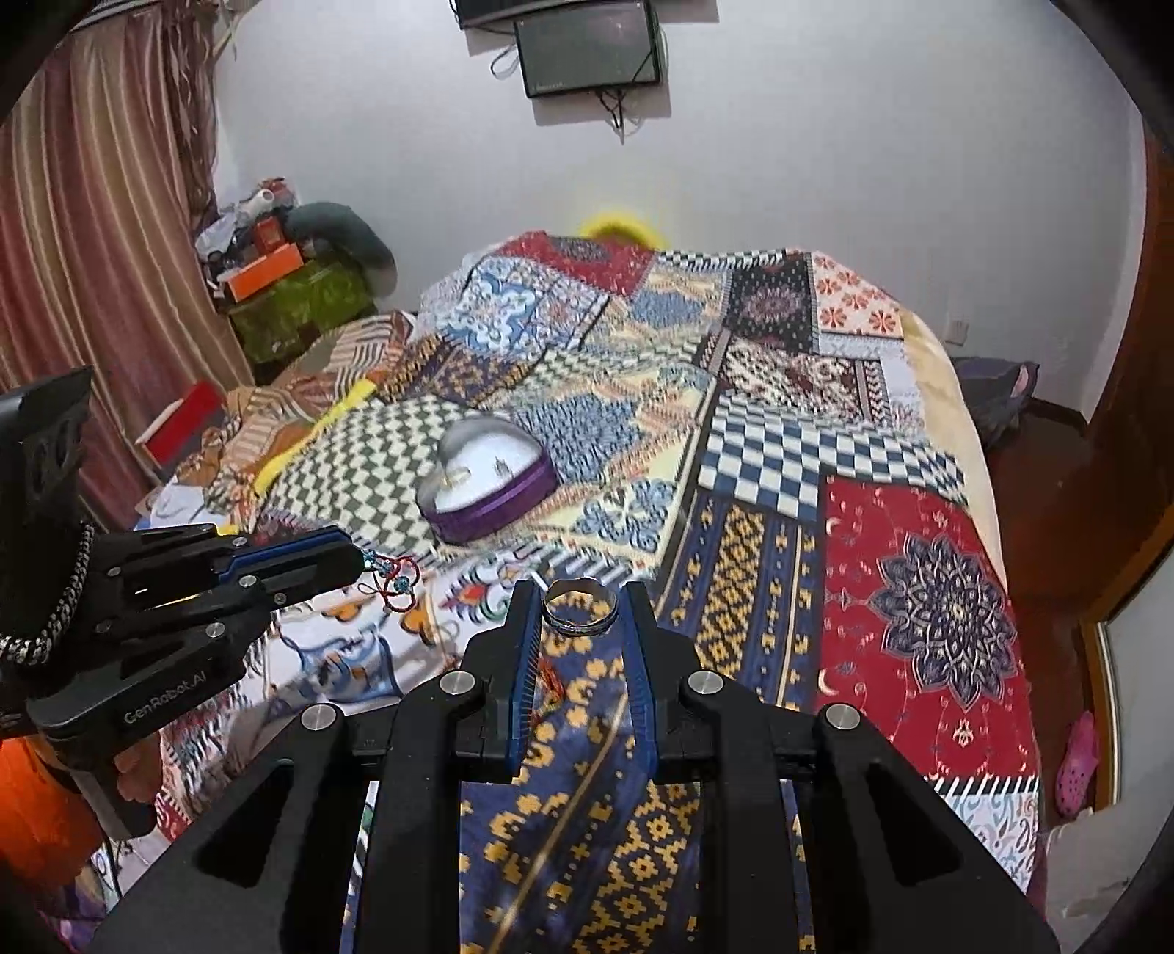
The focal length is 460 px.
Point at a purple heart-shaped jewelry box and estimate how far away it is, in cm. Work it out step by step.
Pixel: (489, 489)
Edges: (417, 505), (541, 444)
Apparent size = √((541 − 417)² + (505 − 444)²) = 138 px
Physical size ≈ 10.0 cm
Depth = focal length × physical size / apparent size = 460 × 10.0 / 138 = 33.3 cm
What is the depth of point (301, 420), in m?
0.834
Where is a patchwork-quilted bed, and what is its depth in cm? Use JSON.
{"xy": [918, 588], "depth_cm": 20.2}
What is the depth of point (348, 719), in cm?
7.0
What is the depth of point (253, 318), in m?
1.313
